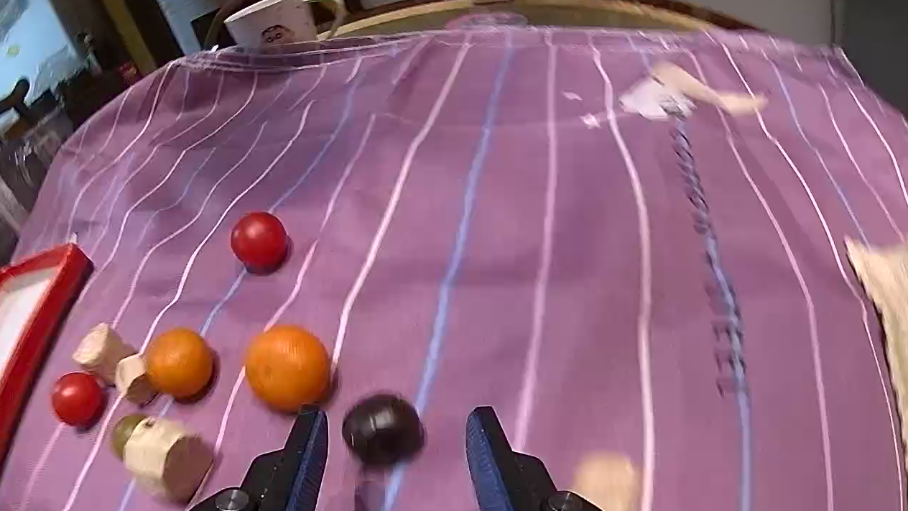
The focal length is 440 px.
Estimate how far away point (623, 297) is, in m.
0.167
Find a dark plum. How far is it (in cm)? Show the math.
Location: (383, 429)
Edges: (346, 444), (418, 416)
Size in pixels = sqrt((418 - 346)**2 + (444 - 416)**2) = 77 px
Actual size ~ 2.7 cm
Distance from the camera = focal length * actual size / size in pixels = 440 * 2.7 / 77 = 15.4 cm
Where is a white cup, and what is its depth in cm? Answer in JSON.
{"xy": [279, 19], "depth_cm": 40.8}
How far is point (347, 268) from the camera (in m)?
0.226
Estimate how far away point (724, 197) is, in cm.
18.8
